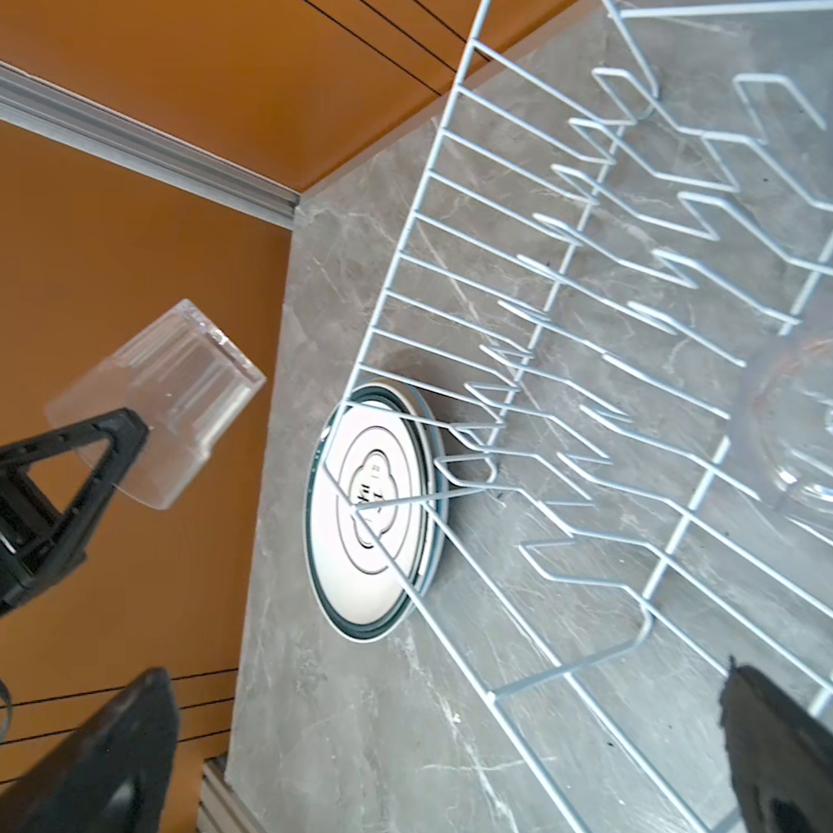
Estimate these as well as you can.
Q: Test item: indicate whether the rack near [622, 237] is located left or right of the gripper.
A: Right
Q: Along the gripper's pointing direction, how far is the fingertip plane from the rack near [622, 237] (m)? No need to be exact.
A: 0.31 m
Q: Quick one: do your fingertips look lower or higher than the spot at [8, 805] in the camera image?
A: Higher
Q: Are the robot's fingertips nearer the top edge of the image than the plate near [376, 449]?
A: No
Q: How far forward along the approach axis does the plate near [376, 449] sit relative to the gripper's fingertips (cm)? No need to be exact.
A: 35 cm
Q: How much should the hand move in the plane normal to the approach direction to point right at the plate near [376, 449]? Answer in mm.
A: 57 mm to the left, then 181 mm down
